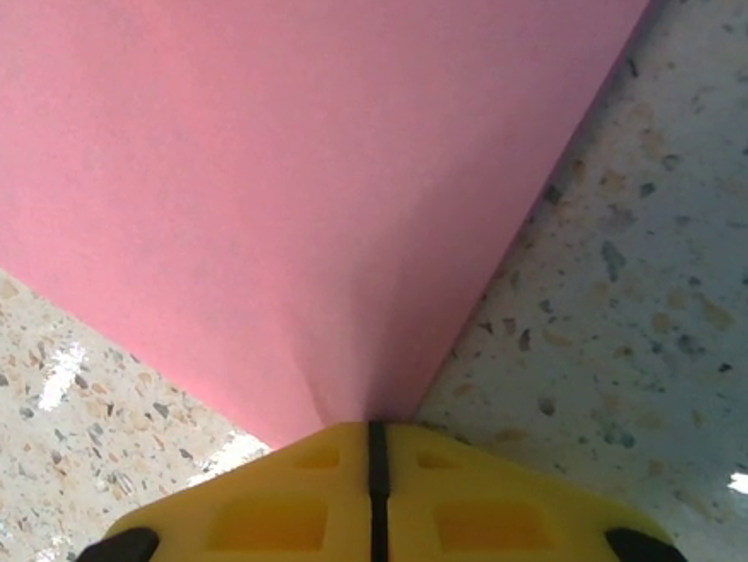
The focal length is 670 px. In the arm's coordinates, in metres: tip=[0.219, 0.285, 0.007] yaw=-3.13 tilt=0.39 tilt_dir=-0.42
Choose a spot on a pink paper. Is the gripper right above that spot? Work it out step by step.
Pink paper: pixel (262, 58)
Going straight down, the gripper lands at: (382, 453)
Gap right in the image ~ -0.014 m
Gap up in the image ~ 0.054 m
Image right, in the arm's axes = (cos(yaw), sin(yaw)) = (cos(-3.13), sin(-3.13)) = (-1.000, -0.012)
Image up, in the arm's axes = (-sin(yaw), cos(yaw)) = (0.012, -1.000)
Move = gap right * image right + gap up * image up = -0.014 * (-1.000, -0.012) + 0.054 * (0.012, -1.000) = (0.015, -0.054) m
Target = tip + move = (0.219, 0.285) + (0.015, -0.054) = (0.234, 0.231) m
Length of the move = sqrt(0.015**2 + (-0.054)**2) = 0.056 m
Lined up (within 0.02 m)? 0.056 >= 0.02, so no
